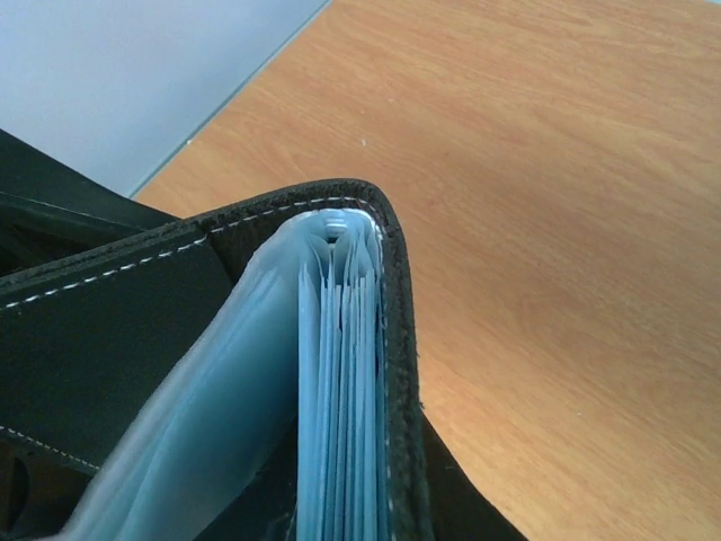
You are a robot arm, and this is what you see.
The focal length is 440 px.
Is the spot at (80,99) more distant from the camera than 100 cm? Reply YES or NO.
NO
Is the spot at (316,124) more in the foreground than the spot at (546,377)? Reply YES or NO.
NO
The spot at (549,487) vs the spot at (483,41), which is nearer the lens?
Measured from the camera, the closer of the spot at (549,487) and the spot at (483,41) is the spot at (549,487).
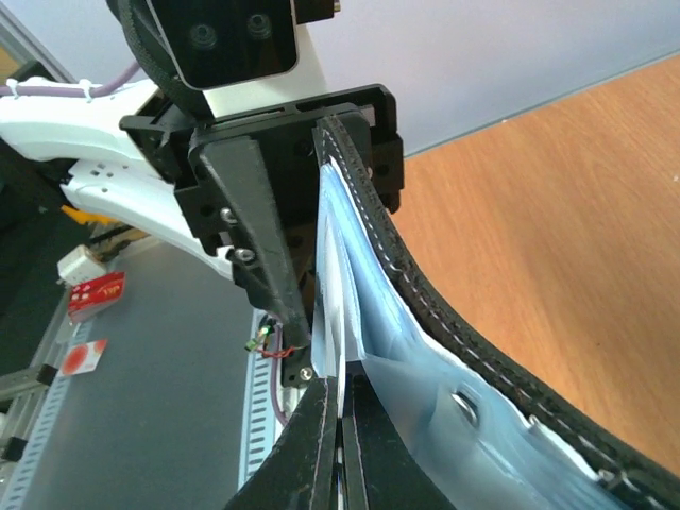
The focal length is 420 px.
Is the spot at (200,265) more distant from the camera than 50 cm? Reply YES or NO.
YES
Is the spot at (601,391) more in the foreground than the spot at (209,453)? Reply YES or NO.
YES
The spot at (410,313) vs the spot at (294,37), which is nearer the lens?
Measured from the camera, the closer of the spot at (410,313) and the spot at (294,37) is the spot at (410,313).
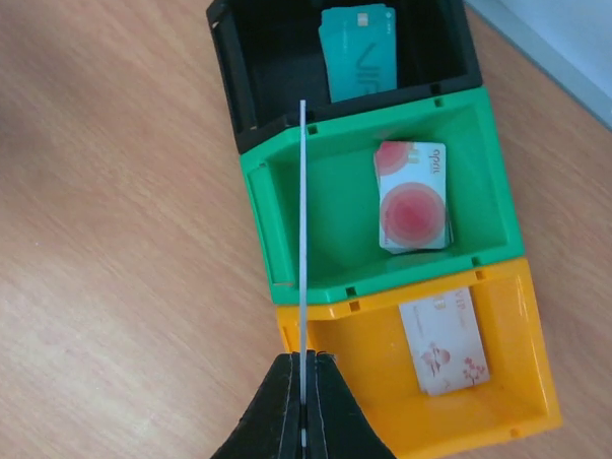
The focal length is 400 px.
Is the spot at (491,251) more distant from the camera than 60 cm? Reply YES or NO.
NO
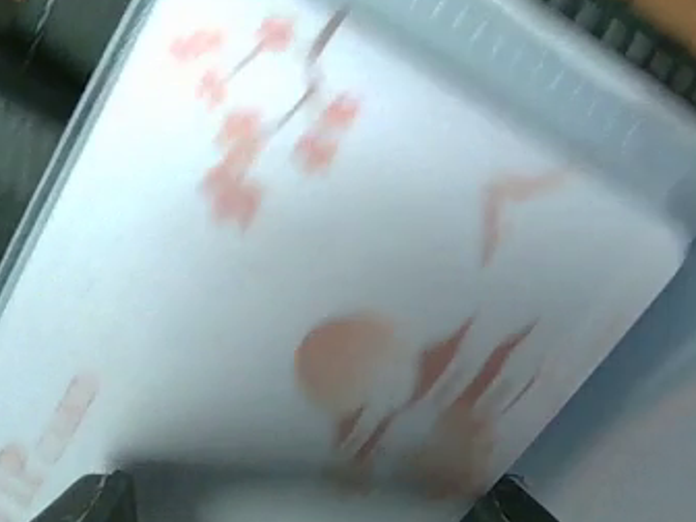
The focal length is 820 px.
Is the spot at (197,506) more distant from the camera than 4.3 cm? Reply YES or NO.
YES
